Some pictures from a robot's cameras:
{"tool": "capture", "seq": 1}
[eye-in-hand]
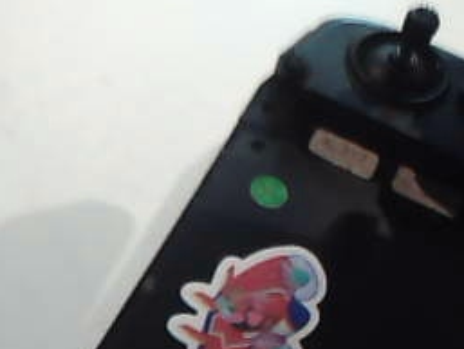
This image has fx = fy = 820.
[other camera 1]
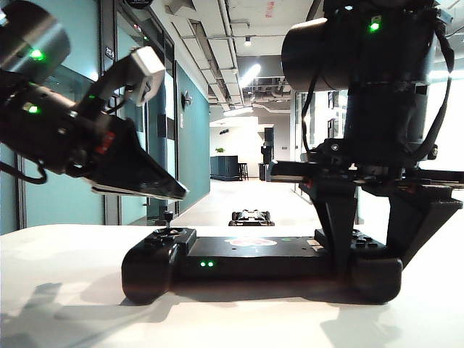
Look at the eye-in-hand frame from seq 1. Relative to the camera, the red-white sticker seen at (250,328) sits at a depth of 19.1 centimeters.
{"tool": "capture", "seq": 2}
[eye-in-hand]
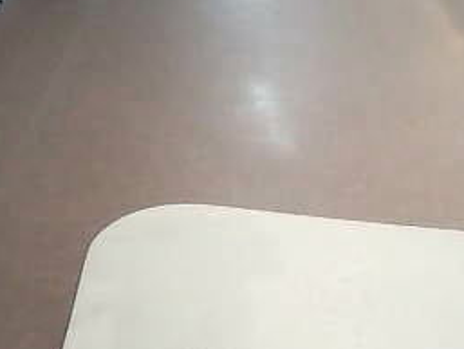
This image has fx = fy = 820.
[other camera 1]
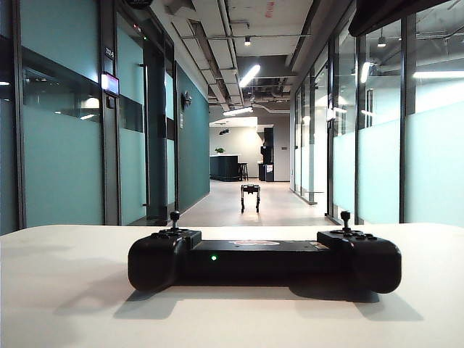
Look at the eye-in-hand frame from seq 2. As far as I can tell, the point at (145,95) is 187.7 centimeters from the camera.
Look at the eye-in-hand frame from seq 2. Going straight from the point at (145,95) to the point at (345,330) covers 159.0 centimeters.
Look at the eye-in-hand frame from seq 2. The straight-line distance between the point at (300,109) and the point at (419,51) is 48.5 centimeters.
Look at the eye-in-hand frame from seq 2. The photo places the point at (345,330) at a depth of 32.5 centimeters.
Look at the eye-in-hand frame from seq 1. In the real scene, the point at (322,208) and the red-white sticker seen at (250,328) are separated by 4.2 centimeters, point to point.
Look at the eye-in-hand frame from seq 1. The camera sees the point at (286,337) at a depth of 19.1 centimeters.
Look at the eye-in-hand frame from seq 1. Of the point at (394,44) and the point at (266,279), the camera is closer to the point at (266,279).
